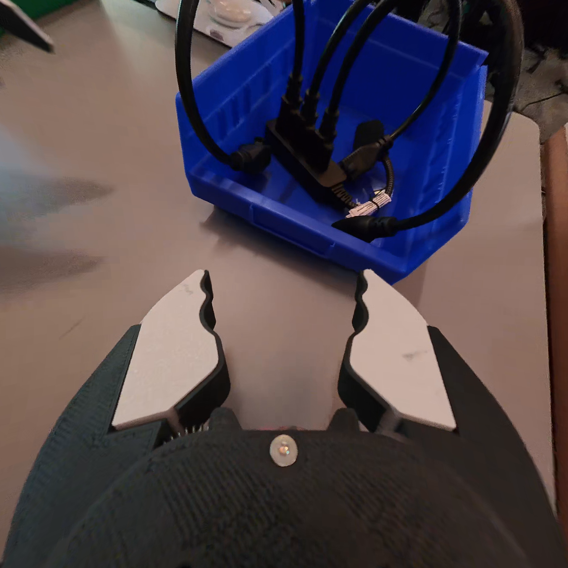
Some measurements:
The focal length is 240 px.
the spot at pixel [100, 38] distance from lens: 34.7 cm
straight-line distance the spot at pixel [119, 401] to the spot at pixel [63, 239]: 23.2 cm
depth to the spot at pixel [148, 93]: 31.4 cm
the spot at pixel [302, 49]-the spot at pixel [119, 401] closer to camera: the spot at pixel [119, 401]
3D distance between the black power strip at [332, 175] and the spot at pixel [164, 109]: 23.5 cm
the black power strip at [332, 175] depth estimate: 26.5 cm
